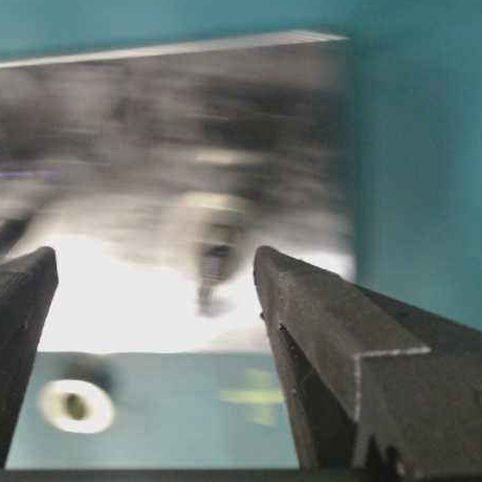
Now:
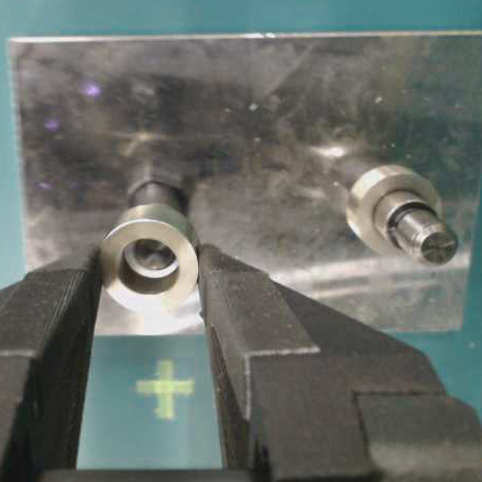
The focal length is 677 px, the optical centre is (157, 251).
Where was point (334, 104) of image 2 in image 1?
[178, 124]
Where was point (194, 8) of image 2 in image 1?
[47, 23]
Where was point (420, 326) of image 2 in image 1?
hidden
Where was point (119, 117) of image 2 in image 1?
out of view
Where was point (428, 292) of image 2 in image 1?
hidden
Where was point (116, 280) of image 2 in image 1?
moved
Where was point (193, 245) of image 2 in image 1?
moved
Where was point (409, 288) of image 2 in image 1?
hidden
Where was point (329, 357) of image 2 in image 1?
on the gripper
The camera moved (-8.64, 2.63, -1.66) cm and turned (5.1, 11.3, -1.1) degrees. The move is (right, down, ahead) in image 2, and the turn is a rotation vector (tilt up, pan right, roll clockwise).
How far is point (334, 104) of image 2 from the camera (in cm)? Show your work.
Match in image 1: (178, 124)
Lens distortion: small
Corrected for the turn = (178, 124) rotated by (-5.1, -11.3, 1.1) degrees = (46, 184)
Shift in x = 46 - 334 = -288 px
Pixels from centre = 46 - 157 = -111 px
Depth = (focal length · move right - pixels from centre · move ahead) / shift = (677 · (-8.64) - (-111) · (-1.66)) / (-288) = (-5849.28 - 184.26) / (-288) = -6033.54 / (-288) = 20.9 cm
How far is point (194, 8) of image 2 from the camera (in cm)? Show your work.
Match in image 1: (47, 23)
Lens distortion: small
Corrected for the turn = (47, 23) rotated by (-5.1, -11.3, 1.1) degrees = (-88, 75)
Shift in x = -88 - 194 = -282 px
Pixels from centre = -88 - 157 = -245 px
Depth = (focal length · move right - pixels from centre · move ahead) / shift = (677 · (-8.64) - (-245) · (-1.66)) / (-282) = (-5849.28 - 406.7) / (-282) = -6255.98 / (-282) = 22.2 cm
